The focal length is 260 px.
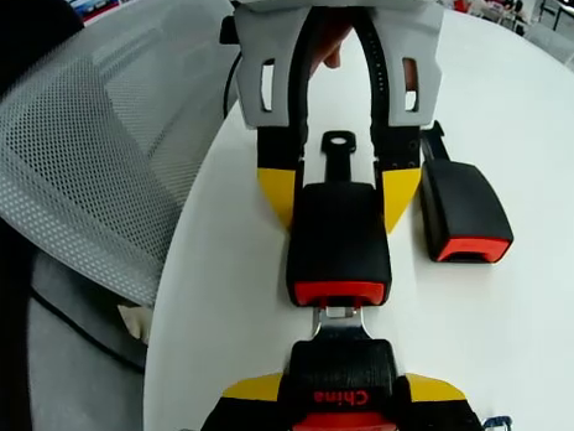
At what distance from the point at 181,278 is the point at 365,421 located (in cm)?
14.4

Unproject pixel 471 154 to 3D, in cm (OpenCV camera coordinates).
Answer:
(16.8, -6.4, 19.6)

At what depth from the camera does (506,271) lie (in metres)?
0.128

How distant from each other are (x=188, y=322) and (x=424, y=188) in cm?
17.8

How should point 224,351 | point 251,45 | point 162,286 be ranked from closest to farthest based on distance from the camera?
1. point 251,45
2. point 224,351
3. point 162,286

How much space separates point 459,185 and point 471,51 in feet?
1.760

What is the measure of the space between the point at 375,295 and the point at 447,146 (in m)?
0.169

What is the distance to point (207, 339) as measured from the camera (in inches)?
5.55

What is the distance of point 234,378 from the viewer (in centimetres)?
12.5

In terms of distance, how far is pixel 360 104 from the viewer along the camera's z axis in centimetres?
25.9

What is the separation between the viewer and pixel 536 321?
4.01 inches

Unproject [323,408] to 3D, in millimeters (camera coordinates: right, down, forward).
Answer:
(12, 77, 85)

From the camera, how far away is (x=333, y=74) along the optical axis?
315mm

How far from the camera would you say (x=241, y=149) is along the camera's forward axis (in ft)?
0.783

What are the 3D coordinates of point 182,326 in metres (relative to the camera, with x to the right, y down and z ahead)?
(-0.070, 0.068, 0.149)

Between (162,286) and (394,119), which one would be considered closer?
(394,119)

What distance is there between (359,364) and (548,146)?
1.129ft

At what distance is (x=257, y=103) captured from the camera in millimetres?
127

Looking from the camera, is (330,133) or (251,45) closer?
(251,45)

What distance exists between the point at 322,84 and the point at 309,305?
0.269 m

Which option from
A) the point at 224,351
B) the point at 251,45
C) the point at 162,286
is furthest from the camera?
the point at 162,286

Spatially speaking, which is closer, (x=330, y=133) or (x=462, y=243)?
(x=462, y=243)

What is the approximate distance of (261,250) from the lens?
0.170 metres
